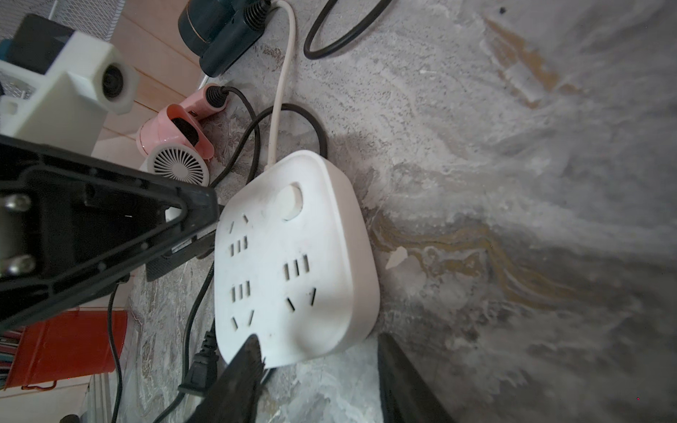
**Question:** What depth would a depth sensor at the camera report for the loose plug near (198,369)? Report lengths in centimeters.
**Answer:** 17.7

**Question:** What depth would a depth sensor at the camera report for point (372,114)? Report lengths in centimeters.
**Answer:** 14.9

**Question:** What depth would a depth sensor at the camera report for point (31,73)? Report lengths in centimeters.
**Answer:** 10.5

